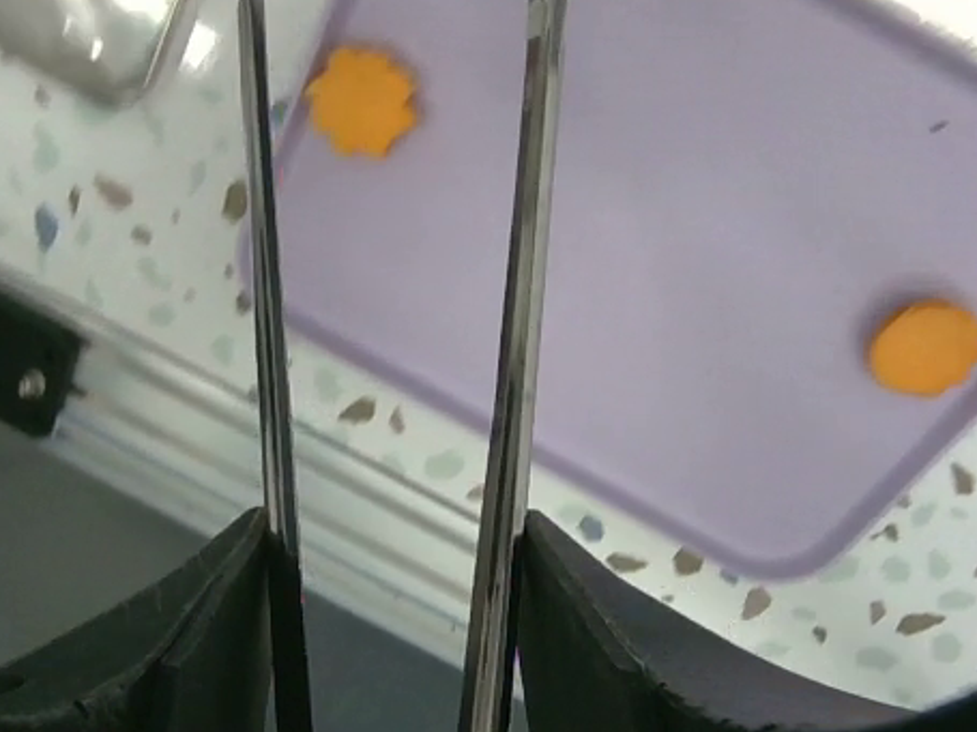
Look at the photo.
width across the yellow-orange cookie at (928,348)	1.5 inches
